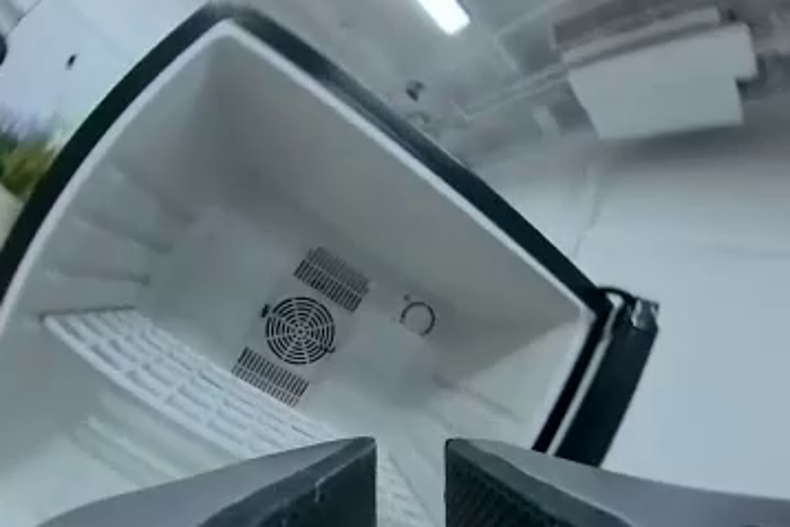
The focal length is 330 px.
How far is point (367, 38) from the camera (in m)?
2.52
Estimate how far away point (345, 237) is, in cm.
40.9
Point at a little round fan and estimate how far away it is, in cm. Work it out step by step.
Pixel: (292, 325)
Opposite edges: (299, 296), (299, 367)
Span in pixels = 367 - 296 = 71 px
Physical span ≈ 8.5 cm
Depth = focal length * physical span / span in pixels = 330 * 8.5 / 71 = 39.5 cm
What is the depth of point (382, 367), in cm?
42.1
